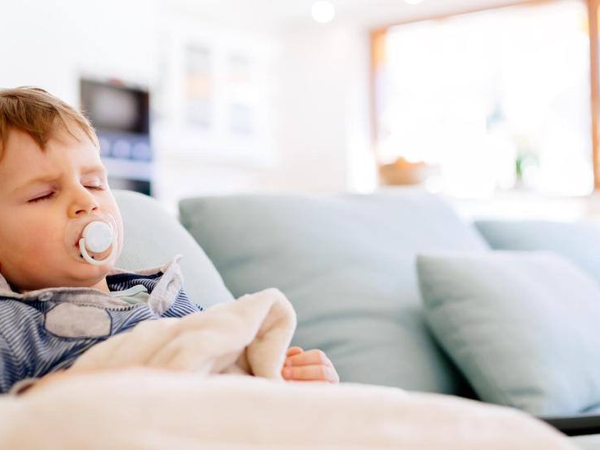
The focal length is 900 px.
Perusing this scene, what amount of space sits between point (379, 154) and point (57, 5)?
3.17 m

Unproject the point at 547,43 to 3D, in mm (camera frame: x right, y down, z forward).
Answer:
(1636, -1204, 5959)

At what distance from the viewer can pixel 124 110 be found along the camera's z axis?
4355 millimetres

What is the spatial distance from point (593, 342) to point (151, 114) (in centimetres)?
325

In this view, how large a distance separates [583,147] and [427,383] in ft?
15.2

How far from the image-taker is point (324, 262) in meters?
1.65

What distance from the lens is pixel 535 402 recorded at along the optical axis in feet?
4.82

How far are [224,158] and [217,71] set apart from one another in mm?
564

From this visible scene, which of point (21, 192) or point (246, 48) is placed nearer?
point (21, 192)

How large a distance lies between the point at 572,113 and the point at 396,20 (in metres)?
1.44

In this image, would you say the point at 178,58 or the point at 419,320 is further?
the point at 178,58

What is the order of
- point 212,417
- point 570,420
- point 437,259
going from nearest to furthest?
point 212,417 → point 570,420 → point 437,259

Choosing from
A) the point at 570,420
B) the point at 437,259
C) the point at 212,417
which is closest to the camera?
the point at 212,417

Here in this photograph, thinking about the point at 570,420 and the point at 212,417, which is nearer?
the point at 212,417

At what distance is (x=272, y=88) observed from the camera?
669cm

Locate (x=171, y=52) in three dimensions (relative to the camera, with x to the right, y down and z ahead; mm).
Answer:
(-776, -1048, 5487)

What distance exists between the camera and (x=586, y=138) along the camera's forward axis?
583 centimetres

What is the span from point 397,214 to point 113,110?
2.66 metres

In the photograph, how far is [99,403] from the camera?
0.54 m

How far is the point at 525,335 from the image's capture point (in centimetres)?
156

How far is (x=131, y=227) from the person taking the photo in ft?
4.33

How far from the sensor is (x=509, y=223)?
2.44 meters

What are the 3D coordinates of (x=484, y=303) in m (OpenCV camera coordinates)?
(0.33, 0.14, 1.61)
